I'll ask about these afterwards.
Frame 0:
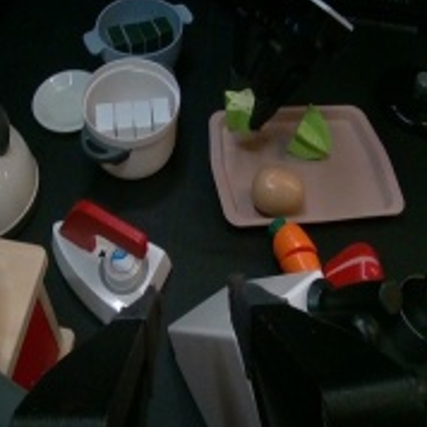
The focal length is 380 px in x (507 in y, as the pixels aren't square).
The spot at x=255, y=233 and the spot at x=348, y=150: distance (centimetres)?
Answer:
around 15.9 cm
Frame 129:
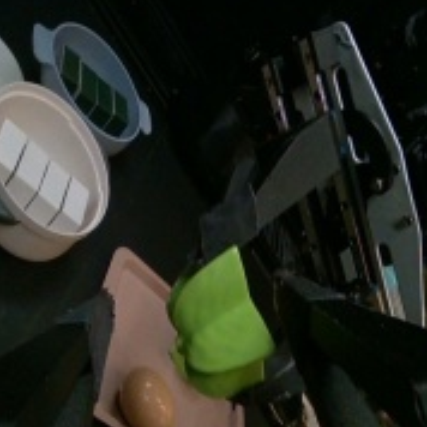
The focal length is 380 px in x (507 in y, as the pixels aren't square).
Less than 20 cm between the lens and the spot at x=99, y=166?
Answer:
no
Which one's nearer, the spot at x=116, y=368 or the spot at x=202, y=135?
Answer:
the spot at x=116, y=368
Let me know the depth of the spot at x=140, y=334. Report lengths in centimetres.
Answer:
around 36.9 cm
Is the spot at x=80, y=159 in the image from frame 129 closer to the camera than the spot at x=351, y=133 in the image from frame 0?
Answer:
yes
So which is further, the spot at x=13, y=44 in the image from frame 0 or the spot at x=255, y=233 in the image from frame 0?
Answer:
the spot at x=13, y=44 in the image from frame 0
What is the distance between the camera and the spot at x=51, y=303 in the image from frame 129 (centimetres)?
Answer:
around 30.8 cm
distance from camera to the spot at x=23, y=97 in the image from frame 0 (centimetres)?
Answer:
around 47.8 cm
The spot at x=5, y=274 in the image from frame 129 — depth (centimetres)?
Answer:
around 28.5 cm
